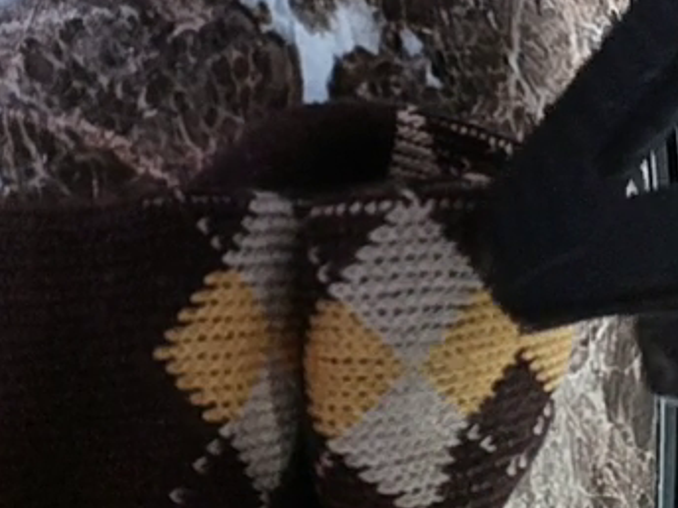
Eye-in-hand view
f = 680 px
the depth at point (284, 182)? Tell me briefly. About 9.4 centimetres.
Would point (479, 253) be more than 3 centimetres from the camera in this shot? Yes.
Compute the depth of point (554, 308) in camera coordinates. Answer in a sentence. That's 6.2 centimetres.
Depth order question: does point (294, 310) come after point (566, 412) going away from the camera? No.
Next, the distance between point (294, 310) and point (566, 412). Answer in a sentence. My estimate is 8.9 centimetres.
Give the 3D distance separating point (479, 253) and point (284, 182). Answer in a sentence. The distance is about 3.3 centimetres.
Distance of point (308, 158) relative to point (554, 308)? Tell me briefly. Somewhere around 4.5 centimetres.
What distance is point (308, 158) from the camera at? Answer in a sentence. That's 9.5 centimetres.
